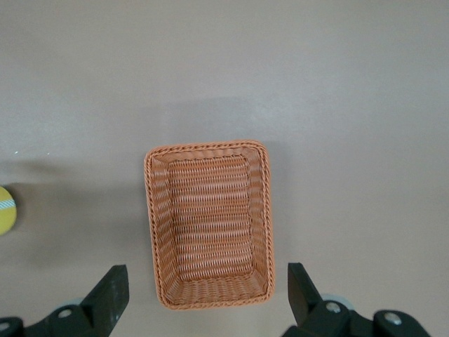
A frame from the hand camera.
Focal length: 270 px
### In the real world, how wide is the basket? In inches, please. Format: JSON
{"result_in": 9.4}

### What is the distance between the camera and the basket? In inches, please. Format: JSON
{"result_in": 23.1}

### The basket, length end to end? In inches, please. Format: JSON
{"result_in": 13.4}

